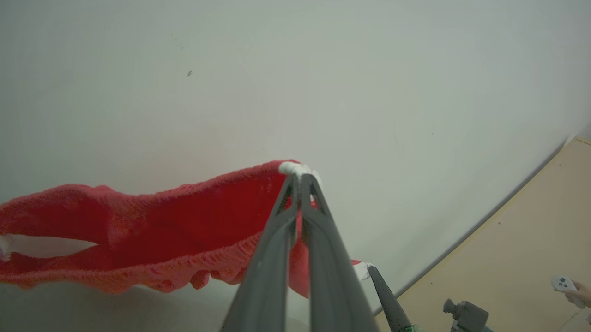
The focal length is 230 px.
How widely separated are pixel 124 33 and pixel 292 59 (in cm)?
22.8

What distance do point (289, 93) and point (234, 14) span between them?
0.456 feet

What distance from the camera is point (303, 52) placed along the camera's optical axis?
36.4 cm

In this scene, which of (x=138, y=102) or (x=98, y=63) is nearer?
(x=98, y=63)

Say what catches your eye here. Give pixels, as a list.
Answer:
- white controller (565,286)
- garment (161,230)

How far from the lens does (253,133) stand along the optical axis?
0.395m

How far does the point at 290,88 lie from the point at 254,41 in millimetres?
91

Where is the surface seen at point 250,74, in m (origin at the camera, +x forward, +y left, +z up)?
(0.345, 0.074, 0.159)

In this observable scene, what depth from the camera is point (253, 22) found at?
12.39 inches

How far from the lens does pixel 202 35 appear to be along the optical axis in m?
0.294

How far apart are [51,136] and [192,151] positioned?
6.82 inches

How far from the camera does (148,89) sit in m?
0.295

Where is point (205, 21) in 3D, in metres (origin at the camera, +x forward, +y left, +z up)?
(0.288, 0.122, 0.205)

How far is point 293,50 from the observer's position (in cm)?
35.7

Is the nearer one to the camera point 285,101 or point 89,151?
point 89,151

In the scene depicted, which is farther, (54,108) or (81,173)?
(81,173)

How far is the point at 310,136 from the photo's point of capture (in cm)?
44.7

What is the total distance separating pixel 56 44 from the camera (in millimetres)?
230
